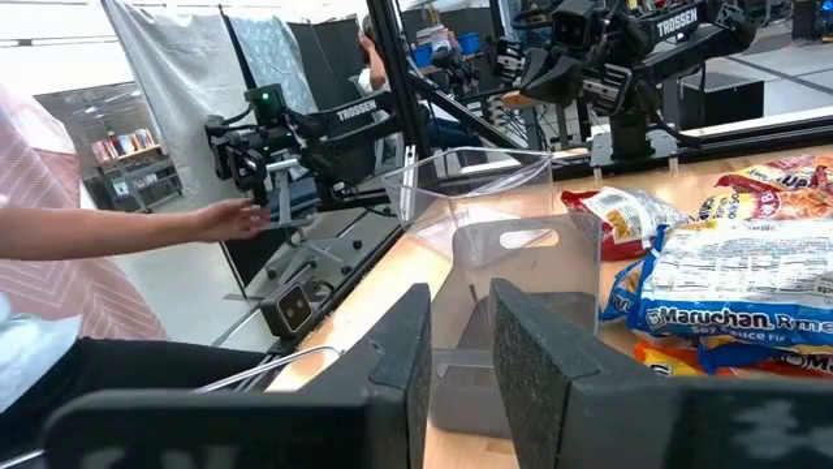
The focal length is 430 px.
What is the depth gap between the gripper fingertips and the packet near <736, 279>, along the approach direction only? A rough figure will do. 14cm.
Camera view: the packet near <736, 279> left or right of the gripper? Right.
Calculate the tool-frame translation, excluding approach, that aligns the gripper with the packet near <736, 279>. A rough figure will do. 19cm to the right, then 6cm down.
